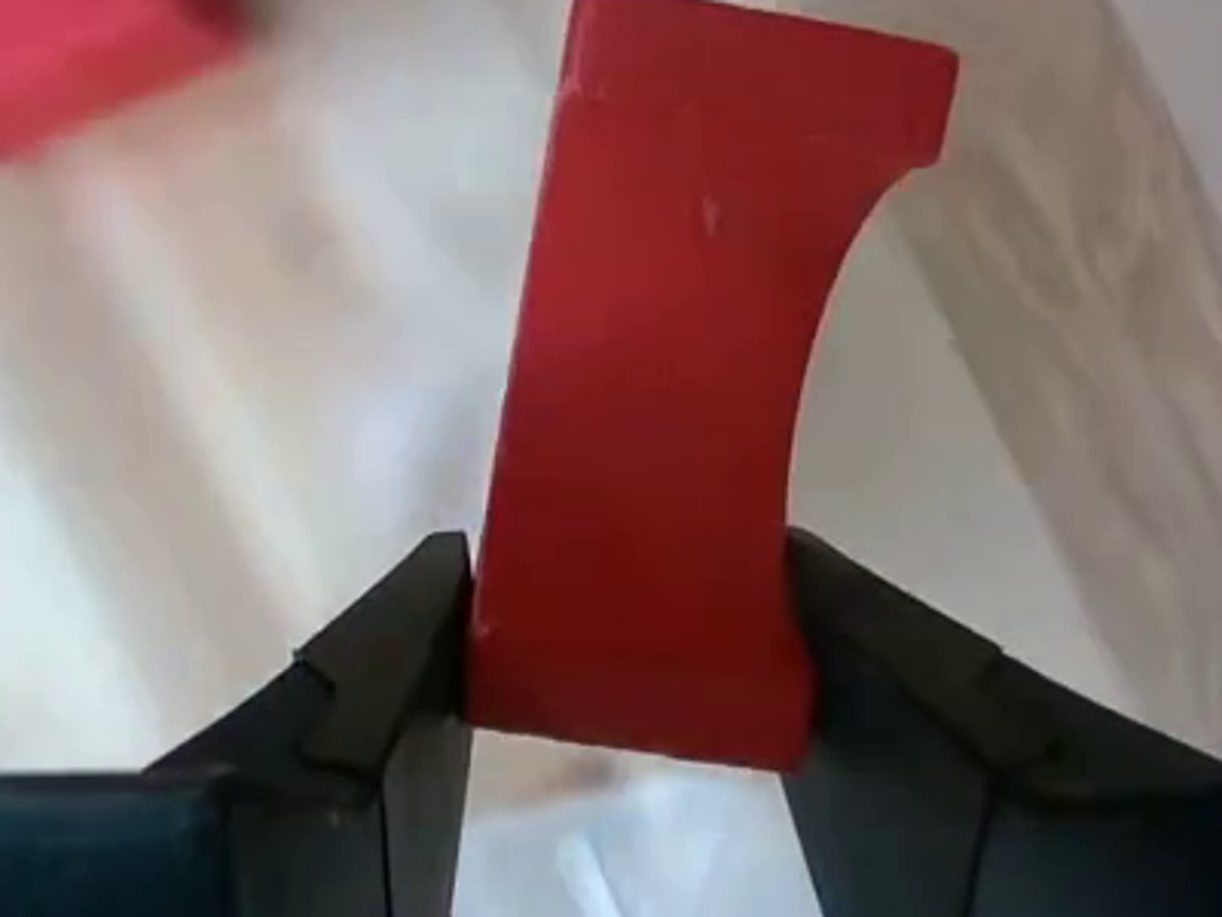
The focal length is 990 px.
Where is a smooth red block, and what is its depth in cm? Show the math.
Location: (746, 120)
Edges: (635, 747), (769, 16)
Size in pixels = √((769 - 635)² + (747 - 16)²) = 743 px
Real size ≈ 6.3 cm
Distance from the camera = focal length · real size / size in pixels = 990 · 6.3 / 743 = 8.4 cm
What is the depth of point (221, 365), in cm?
19.4
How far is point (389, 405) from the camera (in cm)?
18.9
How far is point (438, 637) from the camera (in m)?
0.080
